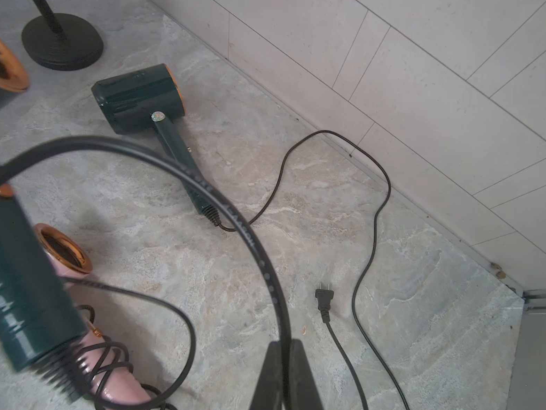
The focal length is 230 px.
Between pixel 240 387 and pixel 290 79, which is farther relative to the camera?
pixel 290 79

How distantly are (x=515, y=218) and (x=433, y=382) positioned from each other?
0.968ft

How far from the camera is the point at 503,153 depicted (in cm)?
33.7

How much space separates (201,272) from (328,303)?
0.652 ft

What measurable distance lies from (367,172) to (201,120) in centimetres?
34.0

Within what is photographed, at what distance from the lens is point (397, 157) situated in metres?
0.45

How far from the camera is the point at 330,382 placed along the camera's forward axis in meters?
0.32

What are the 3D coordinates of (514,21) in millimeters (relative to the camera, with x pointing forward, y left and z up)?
(254, -263, 186)

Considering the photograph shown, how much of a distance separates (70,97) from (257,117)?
320mm

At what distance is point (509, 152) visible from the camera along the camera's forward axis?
0.33 meters

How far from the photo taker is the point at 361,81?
0.39 metres

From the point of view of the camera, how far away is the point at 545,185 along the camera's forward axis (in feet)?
1.09

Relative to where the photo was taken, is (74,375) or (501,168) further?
(501,168)

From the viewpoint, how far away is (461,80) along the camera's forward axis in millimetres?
313

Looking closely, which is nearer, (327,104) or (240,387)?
(240,387)

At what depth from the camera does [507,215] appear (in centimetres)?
39.1

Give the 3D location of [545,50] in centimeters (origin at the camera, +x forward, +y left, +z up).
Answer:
(25.3, -30.0, 15.8)

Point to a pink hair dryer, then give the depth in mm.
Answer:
(111, 380), 252 mm
